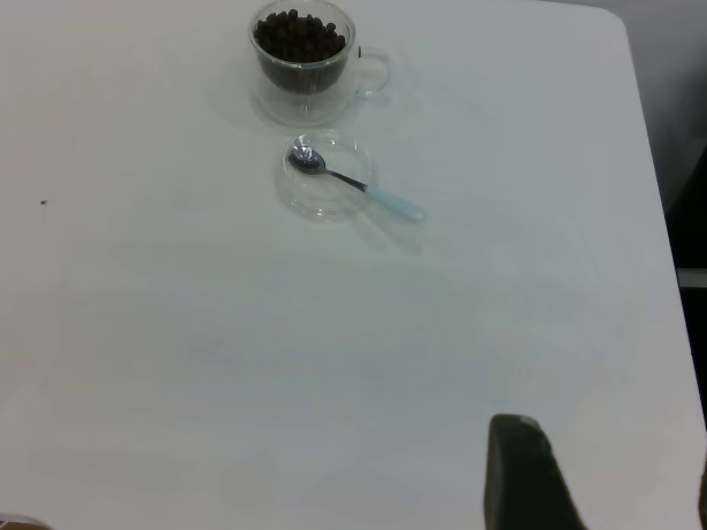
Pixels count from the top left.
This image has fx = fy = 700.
Of point 275,419 and point 235,115, the one sitting further away is point 235,115.
The offset in depth of the blue spoon @ 354,183 relative to point 87,391 is 11.3 centimetres.
Point 501,298 lies at roughly 54.0 centimetres from the camera.
From where the picture was taken, point 53,197 is about 55.8 centimetres away.
The depth of point 97,492 is 44.0 centimetres.
Point 316,127 lies at roughly 61.9 centimetres from the camera.
The real-world distance between point 87,391 and the blue spoon @ 354,183 is approximately 26.3 centimetres.
